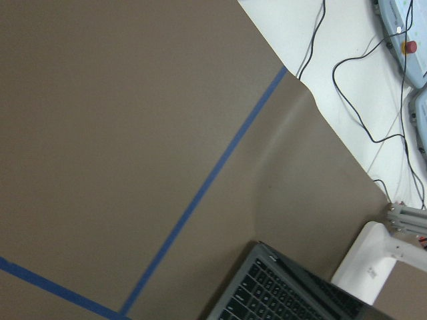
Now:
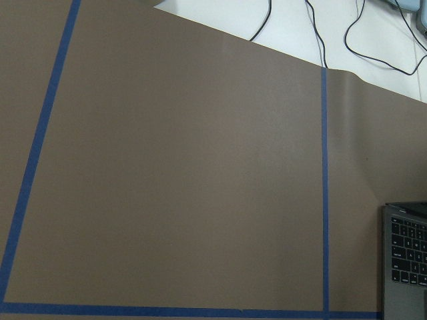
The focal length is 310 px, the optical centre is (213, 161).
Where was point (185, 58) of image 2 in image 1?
out of view
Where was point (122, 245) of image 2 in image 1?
out of view
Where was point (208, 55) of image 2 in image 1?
out of view
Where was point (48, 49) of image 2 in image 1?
out of view
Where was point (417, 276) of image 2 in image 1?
out of view
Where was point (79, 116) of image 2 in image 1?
out of view
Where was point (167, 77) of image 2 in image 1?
out of view
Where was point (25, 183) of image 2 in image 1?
out of view
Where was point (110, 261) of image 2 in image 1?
out of view
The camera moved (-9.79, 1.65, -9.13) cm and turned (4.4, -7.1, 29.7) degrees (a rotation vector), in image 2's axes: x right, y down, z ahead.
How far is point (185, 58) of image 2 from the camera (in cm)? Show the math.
Match in image 1: out of view, so can't triangulate
Estimated depth ≈ 44.7 cm
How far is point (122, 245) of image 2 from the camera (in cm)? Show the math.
Match in image 1: out of view, so can't triangulate
Estimated depth ≈ 35.9 cm
